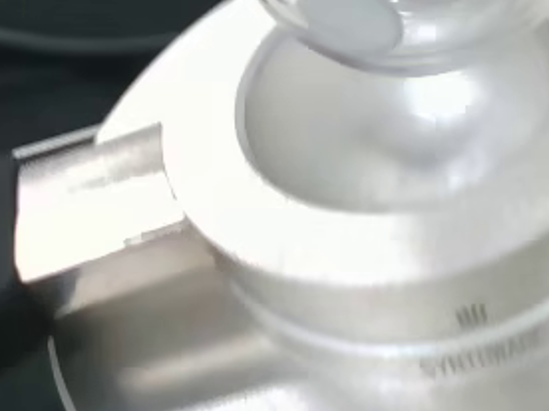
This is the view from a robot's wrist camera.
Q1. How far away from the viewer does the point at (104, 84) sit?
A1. around 38.4 centimeters

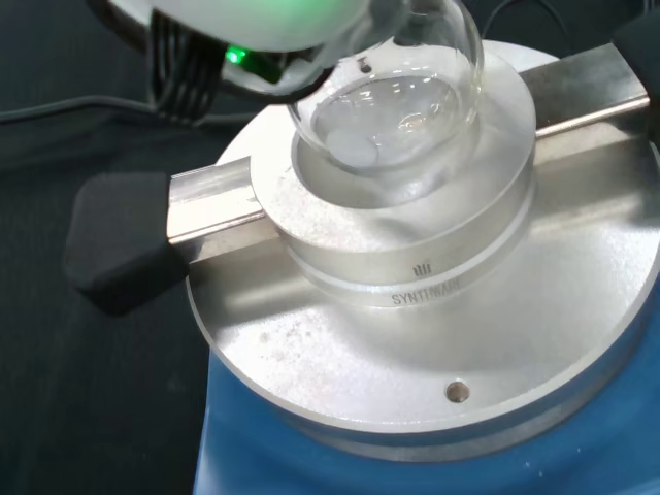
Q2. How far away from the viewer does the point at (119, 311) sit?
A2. around 18.2 centimeters

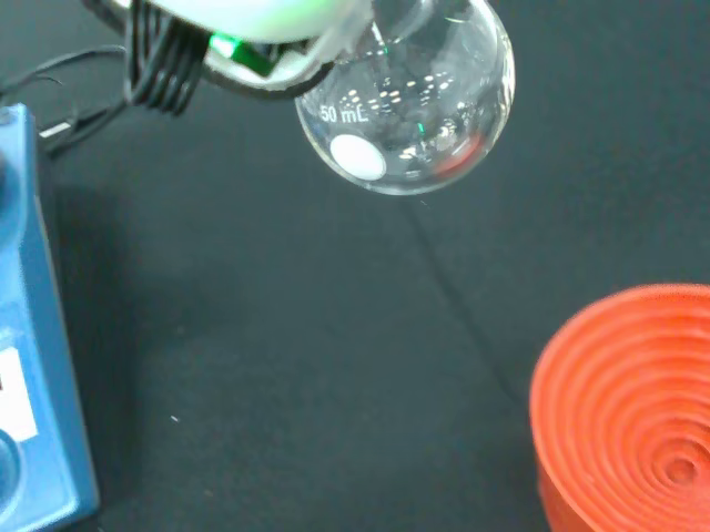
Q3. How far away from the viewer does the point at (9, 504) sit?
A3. around 26.5 centimeters

